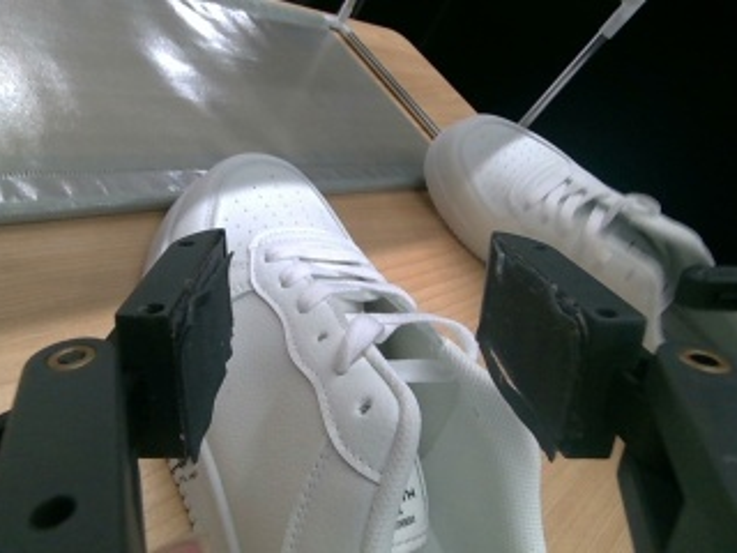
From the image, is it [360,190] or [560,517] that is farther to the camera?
[360,190]

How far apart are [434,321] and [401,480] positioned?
0.07 m

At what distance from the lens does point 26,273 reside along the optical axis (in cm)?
20.4

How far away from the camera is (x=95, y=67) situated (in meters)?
0.31

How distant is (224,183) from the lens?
227 mm

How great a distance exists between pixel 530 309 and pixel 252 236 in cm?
13.6

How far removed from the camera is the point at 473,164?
1.291 ft

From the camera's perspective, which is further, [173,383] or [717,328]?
[717,328]

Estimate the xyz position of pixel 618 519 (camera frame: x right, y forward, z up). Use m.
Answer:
(0.150, 0.315, -0.148)

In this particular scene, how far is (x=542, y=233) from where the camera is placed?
379 millimetres

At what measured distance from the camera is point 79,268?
21.9 centimetres

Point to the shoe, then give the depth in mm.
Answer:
(323, 381), 142 mm

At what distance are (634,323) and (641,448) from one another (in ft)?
0.06

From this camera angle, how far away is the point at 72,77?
0.29 metres

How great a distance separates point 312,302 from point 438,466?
3.01 inches

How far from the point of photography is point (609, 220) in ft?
1.17

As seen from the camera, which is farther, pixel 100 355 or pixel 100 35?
pixel 100 35

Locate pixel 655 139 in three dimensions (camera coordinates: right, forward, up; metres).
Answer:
(0.522, 0.957, 0.251)
